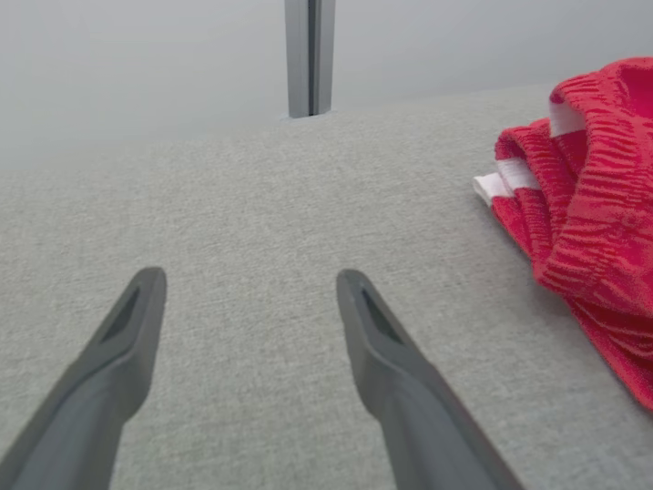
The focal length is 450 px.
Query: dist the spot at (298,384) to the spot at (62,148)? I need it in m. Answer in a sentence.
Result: Going straight from the spot at (298,384) to the spot at (62,148) covers 0.57 meters.
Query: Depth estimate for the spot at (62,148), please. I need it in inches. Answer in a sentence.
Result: The depth of the spot at (62,148) is 22 inches.
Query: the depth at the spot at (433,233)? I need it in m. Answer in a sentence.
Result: The range from the camera to the spot at (433,233) is 0.21 meters.
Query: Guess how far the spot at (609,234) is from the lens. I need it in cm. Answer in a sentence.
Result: The distance from the camera to the spot at (609,234) is 16 centimeters.
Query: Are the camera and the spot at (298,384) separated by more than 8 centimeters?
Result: yep
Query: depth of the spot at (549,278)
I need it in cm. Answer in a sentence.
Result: Along the camera's viewing axis, the spot at (549,278) is 17 centimeters out.
